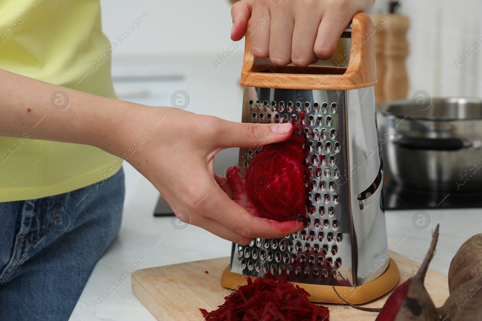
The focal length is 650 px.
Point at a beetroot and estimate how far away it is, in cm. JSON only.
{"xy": [278, 180], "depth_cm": 52.1}
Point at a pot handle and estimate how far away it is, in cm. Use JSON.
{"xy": [431, 143], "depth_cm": 77.1}
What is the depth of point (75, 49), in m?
0.65
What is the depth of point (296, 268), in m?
0.55
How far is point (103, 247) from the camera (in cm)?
67.3
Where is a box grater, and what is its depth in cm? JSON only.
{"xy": [332, 174], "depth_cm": 53.1}
